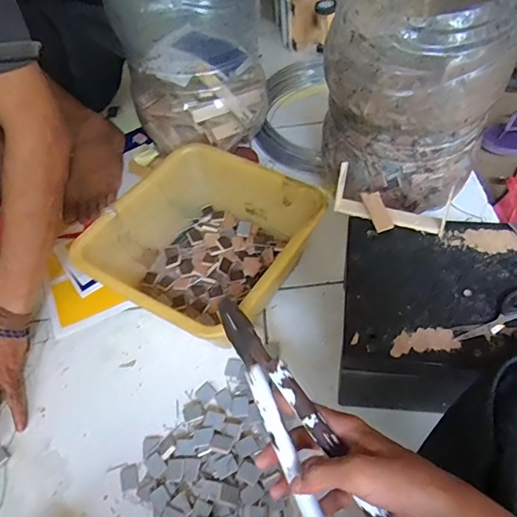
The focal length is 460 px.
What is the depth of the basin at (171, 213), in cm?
67.4
